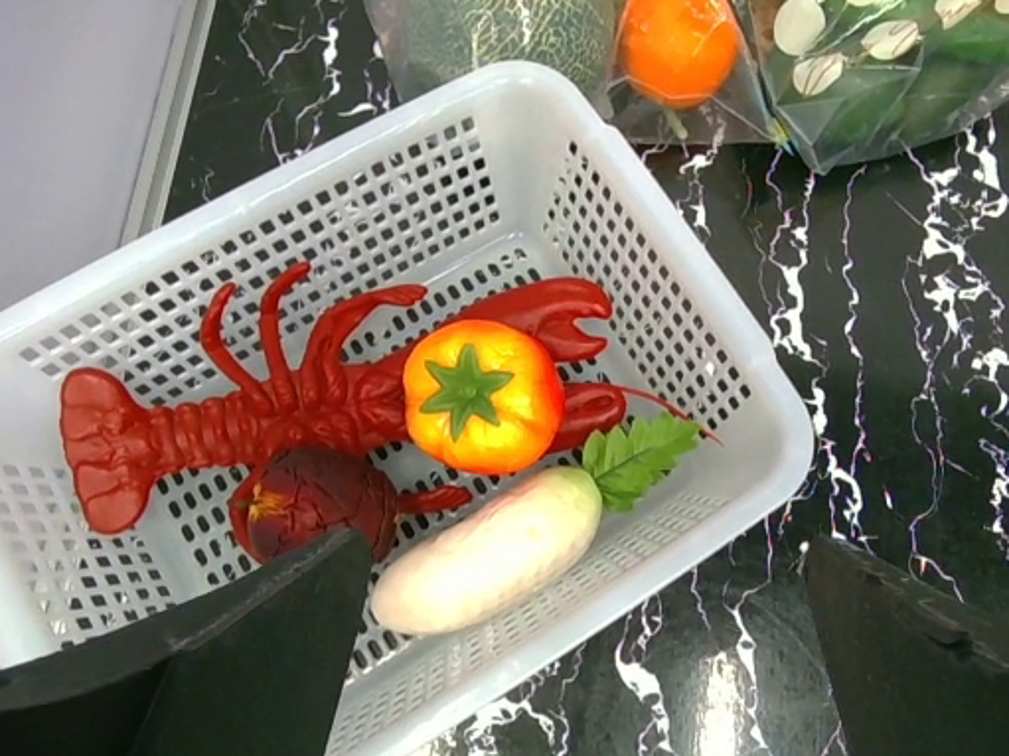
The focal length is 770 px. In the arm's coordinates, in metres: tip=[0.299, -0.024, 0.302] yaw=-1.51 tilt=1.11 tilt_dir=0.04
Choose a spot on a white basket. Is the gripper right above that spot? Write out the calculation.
White basket: pixel (490, 184)
Spot straight below the gripper: (568, 606)
Gap right in the picture ≈ -0.049 m
Gap up in the picture ≈ 0.236 m
Picture right, in the arm's axes = (cos(yaw), sin(yaw)) = (cos(-1.51), sin(-1.51)) = (0.061, -0.998)
Picture up, in the arm's axes = (-sin(yaw), cos(yaw)) = (0.998, 0.061)
Move = gap right × picture right + gap up × picture up = -0.049 × (0.061, -0.998) + 0.236 × (0.998, 0.061) = (0.233, 0.063) m
New position = tip + move = (0.299, -0.024) + (0.233, 0.063) = (0.532, 0.039) m
Distance to move = √(0.233² + 0.063²) = 0.241 m
Lined up (within 0.02 m)? 0.241 ≥ 0.02, so no
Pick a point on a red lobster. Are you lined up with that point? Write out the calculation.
Red lobster: pixel (346, 407)
Spot straight below the gripper: (568, 606)
Gap right in the picture ≈ -0.119 m
Gap up in the picture ≈ 0.103 m
Picture right, in the arm's axes = (cos(yaw), sin(yaw)) = (cos(-1.51), sin(-1.51)) = (0.061, -0.998)
Picture up, in the arm's axes = (-sin(yaw), cos(yaw)) = (0.998, 0.061)
Move = gap right × picture right + gap up × picture up = -0.119 × (0.061, -0.998) + 0.103 × (0.998, 0.061) = (0.096, 0.125) m
New position = tip + move = (0.299, -0.024) + (0.096, 0.125) = (0.395, 0.101) m
Distance to move = √(0.096² + 0.125²) = 0.158 m
Lined up (within 0.02 m)? 0.158 ≥ 0.02, so no
